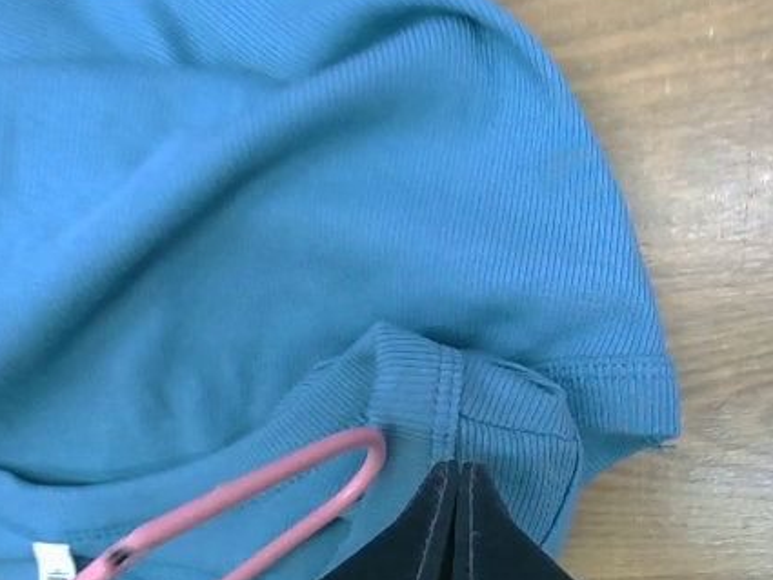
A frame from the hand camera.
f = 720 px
(1) Drag the small white tag at (53, 557) horizontally toward the nearest side edge of the frame. Which of its sides is at the back, left or right?
Solution: right
(2) From the camera's view, which way would the small white tag at (53, 557) have to be slid to move it away from the gripper, right or left?
Solution: left
(3) In standard image coordinates, is the x value of the bright blue garment at (242, 202) greater than half the image width?
Solution: no
(4) Poking the bright blue garment at (242, 202) so it moves toward the image's vertical centre line: left or right side?
Solution: left
